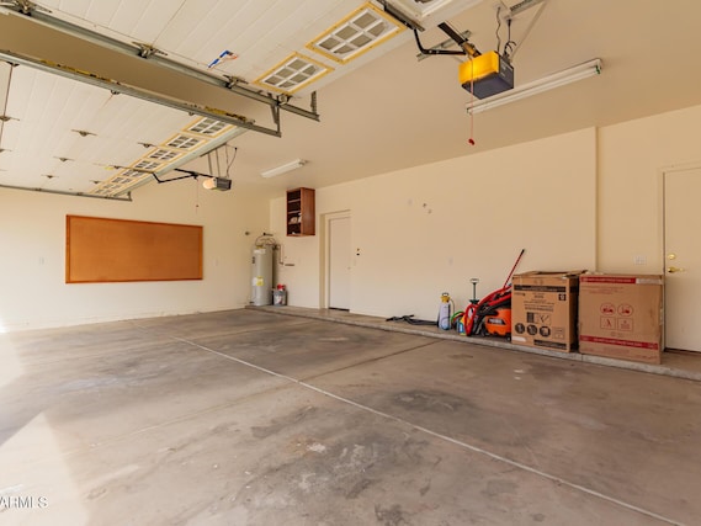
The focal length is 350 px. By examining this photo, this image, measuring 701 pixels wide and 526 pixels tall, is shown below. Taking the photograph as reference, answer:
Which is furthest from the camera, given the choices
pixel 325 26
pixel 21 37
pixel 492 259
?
pixel 492 259

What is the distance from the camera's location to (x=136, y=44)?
222 cm

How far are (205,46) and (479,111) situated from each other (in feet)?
9.78

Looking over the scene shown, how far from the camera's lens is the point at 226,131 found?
365cm

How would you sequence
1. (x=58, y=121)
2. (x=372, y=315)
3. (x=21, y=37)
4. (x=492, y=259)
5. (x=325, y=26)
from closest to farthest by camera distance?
(x=325, y=26), (x=21, y=37), (x=58, y=121), (x=492, y=259), (x=372, y=315)

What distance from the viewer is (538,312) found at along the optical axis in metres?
4.40

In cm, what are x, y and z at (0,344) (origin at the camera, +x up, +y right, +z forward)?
(-121, -520, 527)

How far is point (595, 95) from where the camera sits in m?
3.76

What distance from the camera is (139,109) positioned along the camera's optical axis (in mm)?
3094

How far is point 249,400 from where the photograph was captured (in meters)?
3.00

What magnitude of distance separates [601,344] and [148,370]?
5.14 meters

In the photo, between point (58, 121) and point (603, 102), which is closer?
point (58, 121)

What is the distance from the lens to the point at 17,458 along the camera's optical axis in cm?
213

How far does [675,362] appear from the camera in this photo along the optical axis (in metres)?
3.72

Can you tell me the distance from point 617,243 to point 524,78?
8.75 feet

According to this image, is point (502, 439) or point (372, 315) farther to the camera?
point (372, 315)

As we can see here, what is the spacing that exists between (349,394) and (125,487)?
1.71 m

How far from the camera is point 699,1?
240 cm

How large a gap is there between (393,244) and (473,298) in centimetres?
196

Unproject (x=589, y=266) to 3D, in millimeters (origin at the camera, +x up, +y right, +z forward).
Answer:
(-50, 3246, 4701)

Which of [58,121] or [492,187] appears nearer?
[58,121]

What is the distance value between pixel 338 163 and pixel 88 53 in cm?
401

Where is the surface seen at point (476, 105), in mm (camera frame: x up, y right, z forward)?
(1764, 1406, 3889)
